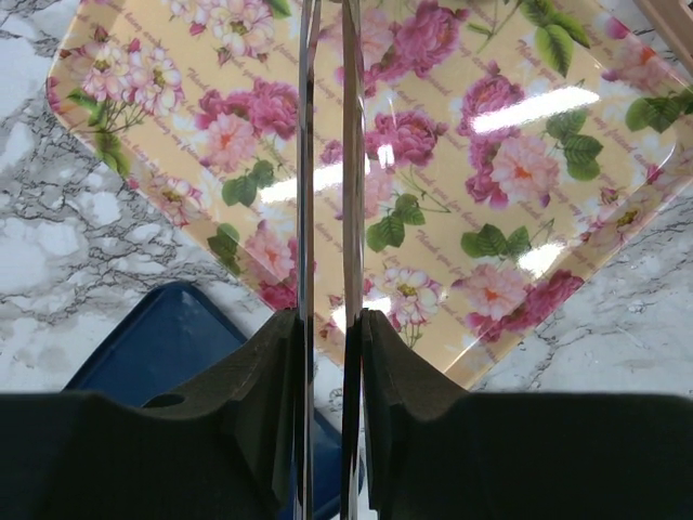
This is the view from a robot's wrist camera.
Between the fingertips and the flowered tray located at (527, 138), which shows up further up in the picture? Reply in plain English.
In the picture, the flowered tray located at (527, 138) appears further up.

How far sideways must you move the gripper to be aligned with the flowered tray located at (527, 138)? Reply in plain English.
My estimate is 9.5 cm right.

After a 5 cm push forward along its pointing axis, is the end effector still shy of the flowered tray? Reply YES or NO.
YES

